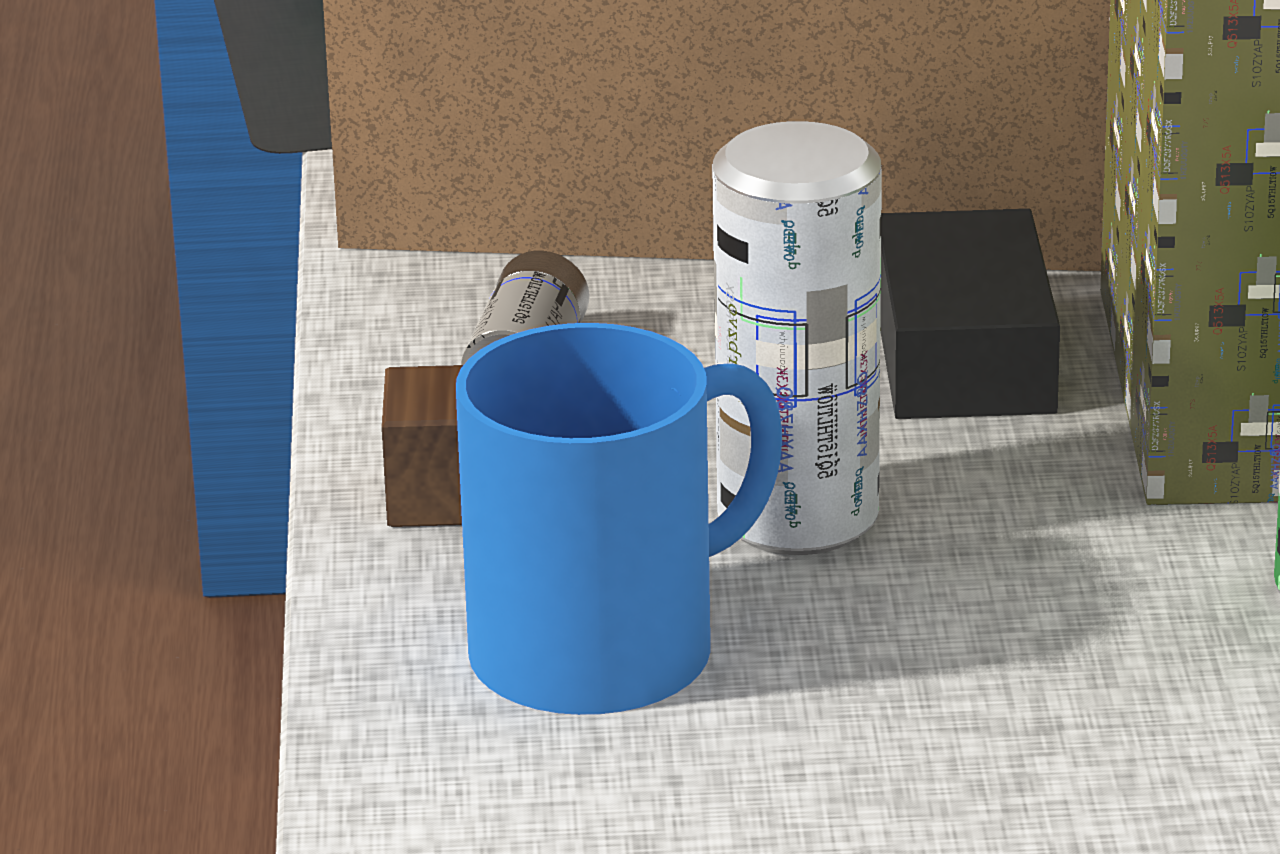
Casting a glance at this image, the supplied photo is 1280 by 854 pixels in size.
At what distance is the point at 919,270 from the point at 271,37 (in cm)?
38.0

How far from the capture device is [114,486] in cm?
336.5

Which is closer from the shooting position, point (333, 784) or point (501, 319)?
point (333, 784)

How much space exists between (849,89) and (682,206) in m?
0.078

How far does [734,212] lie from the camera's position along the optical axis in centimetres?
135.6

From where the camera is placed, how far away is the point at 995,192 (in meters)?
1.569

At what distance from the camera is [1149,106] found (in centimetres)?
140.0

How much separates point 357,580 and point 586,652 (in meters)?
0.113

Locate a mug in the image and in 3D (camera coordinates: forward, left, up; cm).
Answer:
(597, 512), at (129.6, 1.3, -2.5)

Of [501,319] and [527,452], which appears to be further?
[501,319]

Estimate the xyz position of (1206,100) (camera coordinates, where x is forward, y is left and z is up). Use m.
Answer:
(1.362, -0.177, 0.102)

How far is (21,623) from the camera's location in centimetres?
319.2

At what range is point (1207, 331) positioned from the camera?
1.402 metres

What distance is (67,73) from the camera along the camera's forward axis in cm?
404.0

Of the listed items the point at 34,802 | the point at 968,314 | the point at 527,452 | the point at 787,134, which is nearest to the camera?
the point at 527,452

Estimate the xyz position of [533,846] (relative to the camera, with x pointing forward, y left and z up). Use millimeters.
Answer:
(1270, 31, -122)

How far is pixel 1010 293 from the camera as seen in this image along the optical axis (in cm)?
149.2

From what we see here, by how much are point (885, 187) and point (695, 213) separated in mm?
70

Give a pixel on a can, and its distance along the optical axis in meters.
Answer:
(801, 325), 1.365 meters
